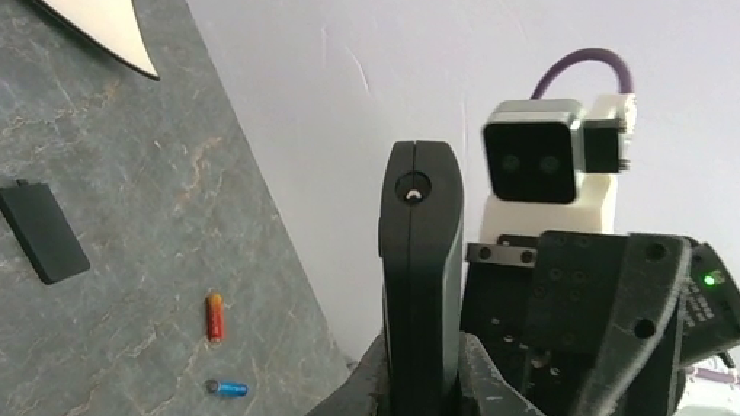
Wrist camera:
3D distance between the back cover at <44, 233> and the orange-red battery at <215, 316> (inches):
7
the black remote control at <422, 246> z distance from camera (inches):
3
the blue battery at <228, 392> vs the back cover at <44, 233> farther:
blue battery
